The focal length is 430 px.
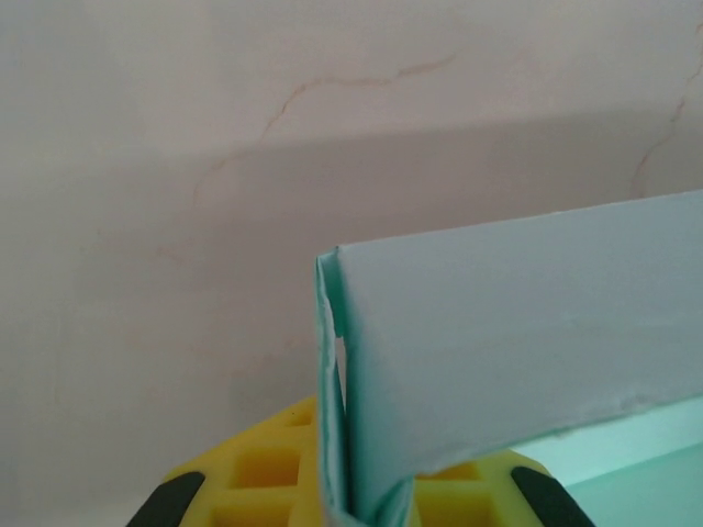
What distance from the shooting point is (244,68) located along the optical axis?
0.178 meters

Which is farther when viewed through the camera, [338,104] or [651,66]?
[651,66]

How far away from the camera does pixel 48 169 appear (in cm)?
15.4

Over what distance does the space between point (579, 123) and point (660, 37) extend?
8.1 centimetres

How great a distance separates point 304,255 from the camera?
6.31 inches

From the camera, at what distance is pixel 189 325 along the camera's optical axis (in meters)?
0.147

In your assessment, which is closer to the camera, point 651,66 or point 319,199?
point 319,199

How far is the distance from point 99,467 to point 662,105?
11.13 inches

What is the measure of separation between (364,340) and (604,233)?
0.230ft

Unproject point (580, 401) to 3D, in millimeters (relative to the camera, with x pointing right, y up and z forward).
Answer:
(37, -23, 70)

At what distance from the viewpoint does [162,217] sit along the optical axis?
0.155m

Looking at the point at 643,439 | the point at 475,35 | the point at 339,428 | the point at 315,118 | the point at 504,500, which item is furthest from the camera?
the point at 475,35

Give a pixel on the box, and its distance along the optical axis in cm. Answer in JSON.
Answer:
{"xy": [527, 329], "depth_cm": 8.2}

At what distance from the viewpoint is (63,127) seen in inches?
6.24

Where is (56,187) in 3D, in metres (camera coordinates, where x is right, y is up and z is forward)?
(-0.105, 0.027, 0.152)

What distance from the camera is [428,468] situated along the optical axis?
62mm

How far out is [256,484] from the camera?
0.066 meters

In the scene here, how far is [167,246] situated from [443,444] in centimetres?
12.3
